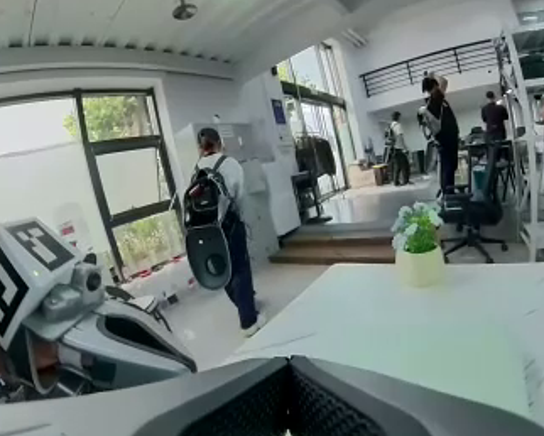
Who is nearer to the camera, the point at (163, 141) or the folder at (472, 354)?
The folder at (472, 354)
Let me check the distance from the folder at (472, 354) to the point at (163, 141). (Unit: feet)
12 ft
depth from camera for the point at (433, 130)
(Unit: feet)
9 ft
Which has more distance from the camera: the point at (239, 107) or the point at (505, 301)?
The point at (239, 107)
Quick one: depth of the point at (237, 120)? (Unit: feet)
12 ft
Depth reading at the point at (107, 88)? (Unit: feet)
9 ft
